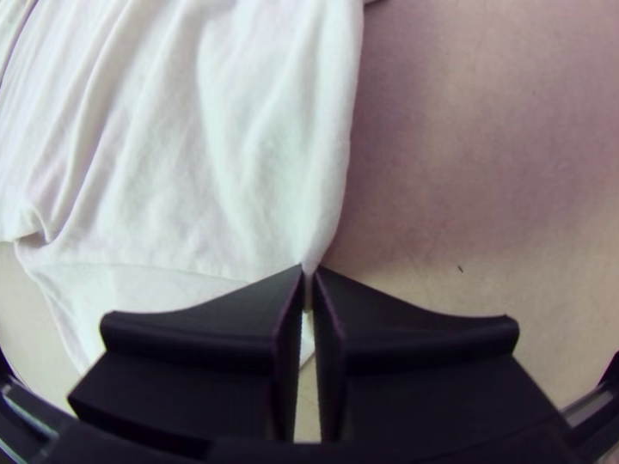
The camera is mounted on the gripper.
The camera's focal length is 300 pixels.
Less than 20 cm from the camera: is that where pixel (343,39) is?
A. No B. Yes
B
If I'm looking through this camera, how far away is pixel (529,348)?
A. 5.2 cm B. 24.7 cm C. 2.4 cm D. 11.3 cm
D
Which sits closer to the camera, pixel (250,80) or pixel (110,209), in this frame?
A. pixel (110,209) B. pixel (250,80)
B
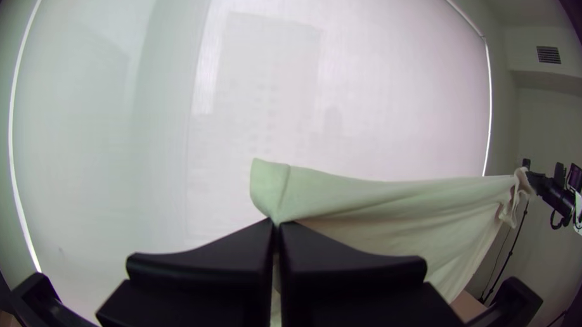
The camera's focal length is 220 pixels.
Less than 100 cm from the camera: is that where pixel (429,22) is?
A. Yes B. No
A
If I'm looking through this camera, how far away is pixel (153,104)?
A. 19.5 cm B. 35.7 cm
B
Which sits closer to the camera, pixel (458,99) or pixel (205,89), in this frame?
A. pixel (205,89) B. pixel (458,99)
A
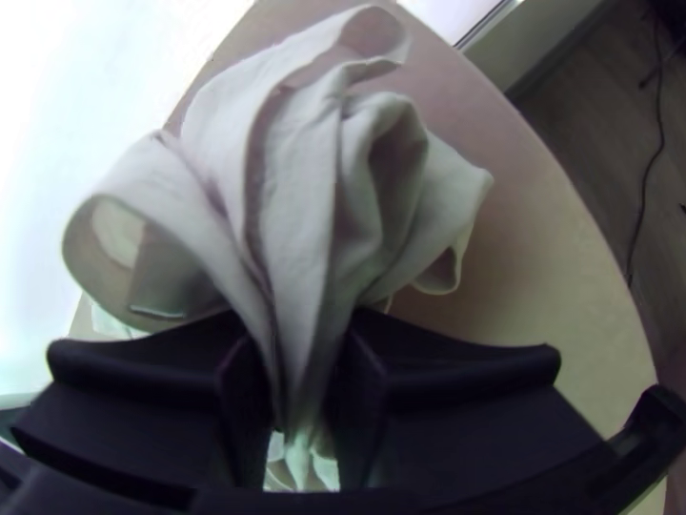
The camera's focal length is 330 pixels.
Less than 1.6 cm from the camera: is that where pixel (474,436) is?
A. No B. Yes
A
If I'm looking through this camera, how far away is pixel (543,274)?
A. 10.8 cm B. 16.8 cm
A
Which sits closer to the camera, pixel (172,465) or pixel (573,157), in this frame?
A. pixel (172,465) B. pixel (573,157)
A
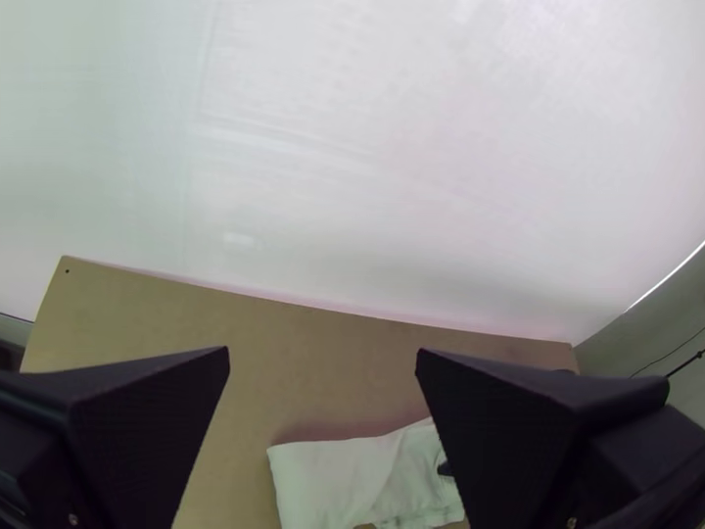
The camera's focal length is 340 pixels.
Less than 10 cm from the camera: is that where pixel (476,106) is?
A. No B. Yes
A
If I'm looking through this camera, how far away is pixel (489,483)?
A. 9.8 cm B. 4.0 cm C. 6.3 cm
C
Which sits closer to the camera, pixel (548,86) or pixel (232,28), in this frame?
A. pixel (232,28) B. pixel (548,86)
A
